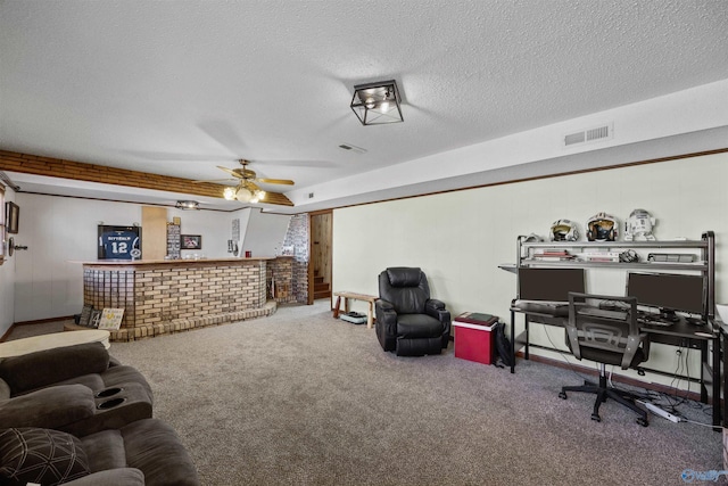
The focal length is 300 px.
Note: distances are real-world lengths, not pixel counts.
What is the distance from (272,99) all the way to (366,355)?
3.04 m

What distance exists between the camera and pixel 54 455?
3.60ft

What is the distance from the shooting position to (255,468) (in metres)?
1.90

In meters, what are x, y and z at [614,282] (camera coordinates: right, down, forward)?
(2.72, 0.43, 3.26)

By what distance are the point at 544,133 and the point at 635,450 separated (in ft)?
8.71

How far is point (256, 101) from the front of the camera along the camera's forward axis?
2.52 meters

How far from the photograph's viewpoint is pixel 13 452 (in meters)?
1.05

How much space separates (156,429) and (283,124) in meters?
2.56

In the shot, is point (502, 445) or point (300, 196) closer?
point (502, 445)

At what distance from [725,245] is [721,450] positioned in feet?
5.69

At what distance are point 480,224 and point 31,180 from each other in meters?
6.09

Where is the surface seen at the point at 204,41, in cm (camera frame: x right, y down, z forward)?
(-94, -119, 178)

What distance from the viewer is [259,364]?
11.6ft

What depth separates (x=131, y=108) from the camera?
261 centimetres

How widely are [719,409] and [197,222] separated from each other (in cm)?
835

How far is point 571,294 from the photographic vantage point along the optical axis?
8.40 feet

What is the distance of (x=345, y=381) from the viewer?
309 centimetres

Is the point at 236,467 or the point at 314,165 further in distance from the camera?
the point at 314,165

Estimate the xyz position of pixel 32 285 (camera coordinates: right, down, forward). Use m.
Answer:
(-5.68, 0.72, 5.16)

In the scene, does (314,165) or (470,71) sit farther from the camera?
(314,165)

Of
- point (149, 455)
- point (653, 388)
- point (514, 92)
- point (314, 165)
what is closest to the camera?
point (149, 455)

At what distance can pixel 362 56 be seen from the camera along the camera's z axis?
1.91 meters

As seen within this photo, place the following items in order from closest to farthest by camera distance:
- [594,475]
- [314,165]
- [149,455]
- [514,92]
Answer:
[149,455], [594,475], [514,92], [314,165]
